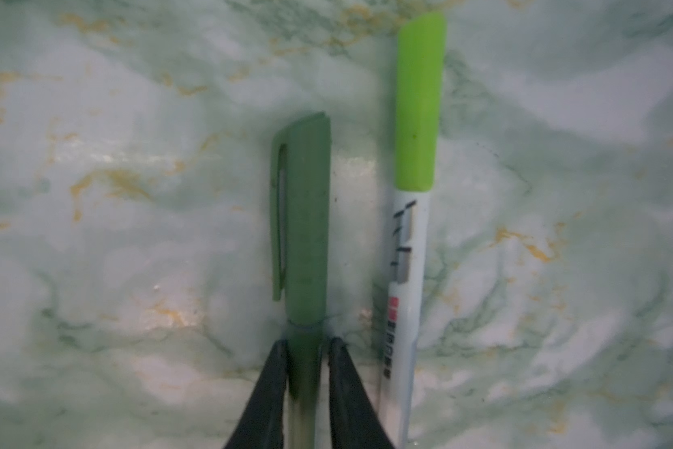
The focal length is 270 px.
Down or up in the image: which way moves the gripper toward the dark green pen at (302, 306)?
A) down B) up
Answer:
B)
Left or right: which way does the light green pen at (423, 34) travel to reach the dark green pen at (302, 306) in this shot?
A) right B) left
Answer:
B)
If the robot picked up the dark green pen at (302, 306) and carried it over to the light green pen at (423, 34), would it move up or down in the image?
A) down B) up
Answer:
B)
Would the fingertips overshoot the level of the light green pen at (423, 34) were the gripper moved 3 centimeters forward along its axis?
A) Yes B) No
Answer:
A)
